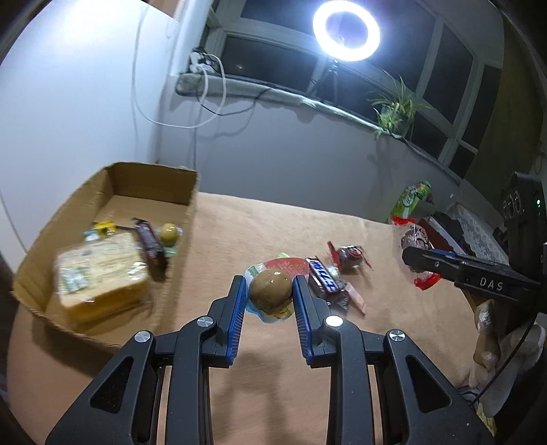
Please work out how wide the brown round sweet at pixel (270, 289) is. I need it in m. 0.025 metres
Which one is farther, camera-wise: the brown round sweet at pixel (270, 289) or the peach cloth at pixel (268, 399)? the peach cloth
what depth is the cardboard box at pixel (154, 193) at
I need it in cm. 30.1 centimetres
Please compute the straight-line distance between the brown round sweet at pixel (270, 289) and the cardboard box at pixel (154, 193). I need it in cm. 27.9 centimetres
